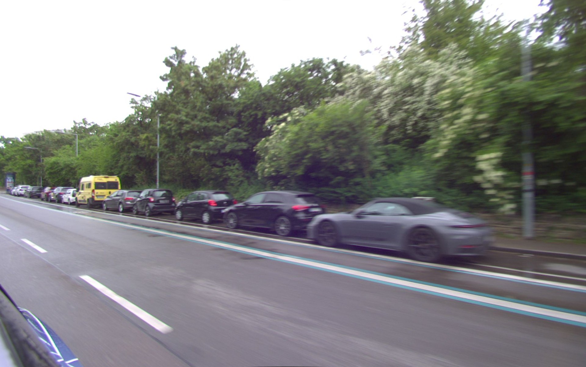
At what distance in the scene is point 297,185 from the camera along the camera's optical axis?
14.7 metres

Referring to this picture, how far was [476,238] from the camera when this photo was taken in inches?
233

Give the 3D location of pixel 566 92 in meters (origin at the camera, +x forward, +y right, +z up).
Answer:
(7.28, 6.65, 2.09)

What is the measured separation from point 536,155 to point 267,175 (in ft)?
36.2

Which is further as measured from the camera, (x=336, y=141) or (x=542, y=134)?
(x=336, y=141)

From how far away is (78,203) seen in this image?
25.8 metres

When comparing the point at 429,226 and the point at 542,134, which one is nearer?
the point at 429,226

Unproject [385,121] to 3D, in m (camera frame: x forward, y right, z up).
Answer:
(15.99, 5.11, 3.08)

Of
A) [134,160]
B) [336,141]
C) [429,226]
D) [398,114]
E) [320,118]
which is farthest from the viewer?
[134,160]

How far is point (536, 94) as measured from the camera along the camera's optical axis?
25.3 ft

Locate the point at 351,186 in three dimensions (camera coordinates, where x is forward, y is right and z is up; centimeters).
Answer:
(1282, 267, -17)

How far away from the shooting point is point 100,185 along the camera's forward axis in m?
23.5

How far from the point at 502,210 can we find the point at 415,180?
2.77 metres

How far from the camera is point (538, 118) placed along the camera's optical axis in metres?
8.66

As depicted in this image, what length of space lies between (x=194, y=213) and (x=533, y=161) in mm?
12587

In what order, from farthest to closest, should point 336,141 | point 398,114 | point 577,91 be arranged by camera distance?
1. point 398,114
2. point 336,141
3. point 577,91

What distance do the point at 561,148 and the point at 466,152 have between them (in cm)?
297

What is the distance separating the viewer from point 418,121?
14698mm

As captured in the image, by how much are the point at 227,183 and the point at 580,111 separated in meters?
18.0

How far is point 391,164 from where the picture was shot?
544 inches

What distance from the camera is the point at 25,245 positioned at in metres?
7.92

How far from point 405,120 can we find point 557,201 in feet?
22.8

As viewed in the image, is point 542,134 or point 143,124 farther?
point 143,124
